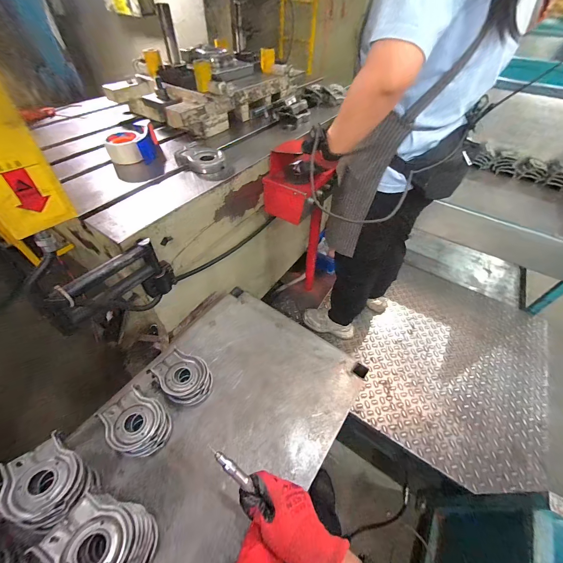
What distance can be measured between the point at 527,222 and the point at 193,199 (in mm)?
1538

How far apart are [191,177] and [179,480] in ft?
2.296

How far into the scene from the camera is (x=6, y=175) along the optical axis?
10.73 inches

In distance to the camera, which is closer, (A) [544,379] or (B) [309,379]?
(B) [309,379]

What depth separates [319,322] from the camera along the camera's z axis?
1.274 metres

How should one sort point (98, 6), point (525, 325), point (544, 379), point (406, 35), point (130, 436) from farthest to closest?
1. point (98, 6)
2. point (525, 325)
3. point (544, 379)
4. point (130, 436)
5. point (406, 35)

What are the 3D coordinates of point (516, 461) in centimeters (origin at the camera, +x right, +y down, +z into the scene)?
(87.4, 66.9, 96.9)

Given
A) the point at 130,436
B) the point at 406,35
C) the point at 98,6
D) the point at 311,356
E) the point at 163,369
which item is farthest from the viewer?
the point at 98,6

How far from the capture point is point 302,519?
13.43 inches

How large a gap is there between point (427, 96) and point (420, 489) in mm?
1447

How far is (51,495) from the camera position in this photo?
0.473 m

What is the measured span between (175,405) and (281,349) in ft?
1.015

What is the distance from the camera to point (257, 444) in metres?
0.611

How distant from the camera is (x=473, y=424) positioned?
3.423 feet

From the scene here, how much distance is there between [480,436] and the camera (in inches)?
40.03

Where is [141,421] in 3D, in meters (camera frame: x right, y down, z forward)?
(-0.320, 0.320, 0.596)

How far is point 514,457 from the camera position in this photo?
38.49 inches

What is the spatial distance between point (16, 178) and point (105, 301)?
0.273m

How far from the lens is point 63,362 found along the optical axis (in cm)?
79.2

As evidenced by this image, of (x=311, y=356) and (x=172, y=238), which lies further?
(x=311, y=356)

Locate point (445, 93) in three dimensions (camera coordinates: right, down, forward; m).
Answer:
(0.344, -0.394, 0.546)

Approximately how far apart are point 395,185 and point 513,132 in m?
1.504

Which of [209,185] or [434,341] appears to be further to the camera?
[434,341]
